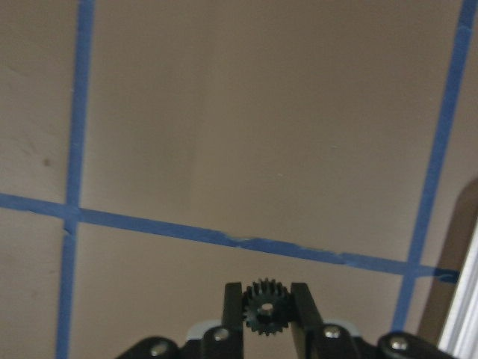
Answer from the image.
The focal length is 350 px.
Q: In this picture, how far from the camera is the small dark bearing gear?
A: The depth is 14.3 centimetres.
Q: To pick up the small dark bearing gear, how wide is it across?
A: I'd estimate 1.7 centimetres.
